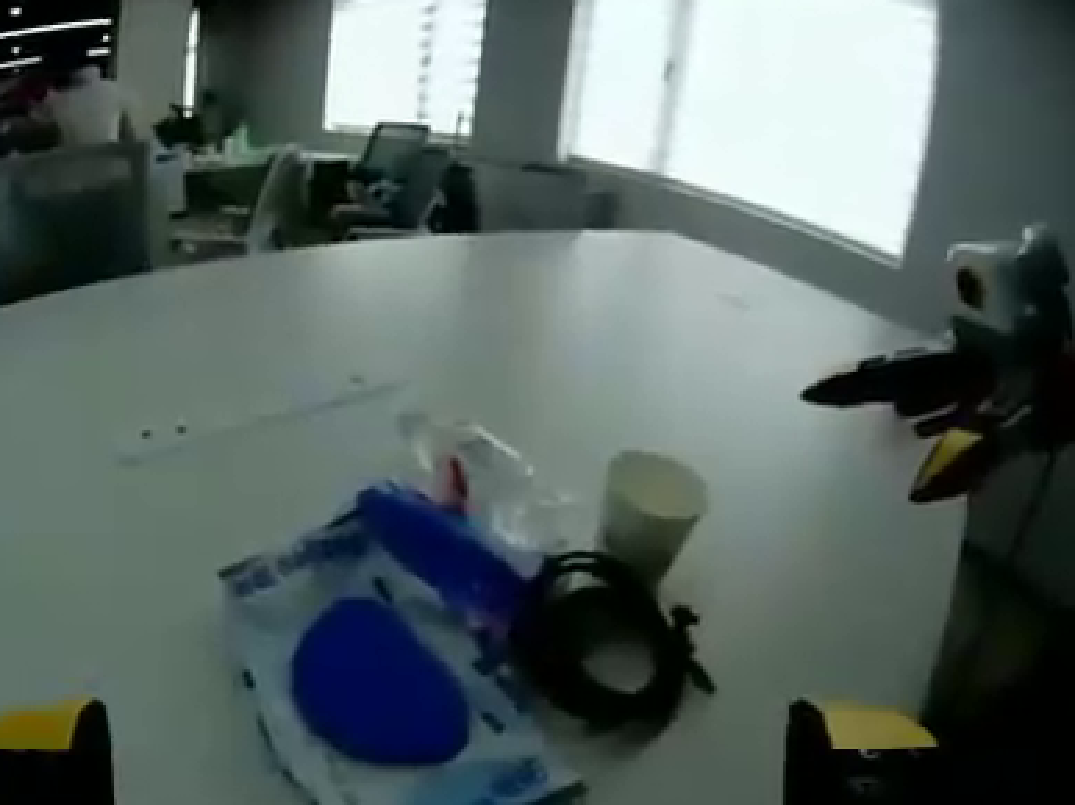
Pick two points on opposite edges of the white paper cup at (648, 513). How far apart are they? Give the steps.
True span ≈ 6.2 cm
Edges: (605, 487), (686, 536)
Apparent span = sqrt((686 - 605)^2 + (536 - 487)^2) = 95 px
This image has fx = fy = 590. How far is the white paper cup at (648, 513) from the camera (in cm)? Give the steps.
Distance from the camera = focal length * true span / apparent span = 590 * 6.2 / 95 = 38.5 cm
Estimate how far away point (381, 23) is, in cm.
342.7
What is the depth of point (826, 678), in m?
0.294
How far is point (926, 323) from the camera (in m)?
1.624
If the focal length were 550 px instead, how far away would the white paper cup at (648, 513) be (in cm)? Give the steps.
Distance from the camera = focal length * true span / apparent span = 550 * 6.2 / 95 = 35.9 cm
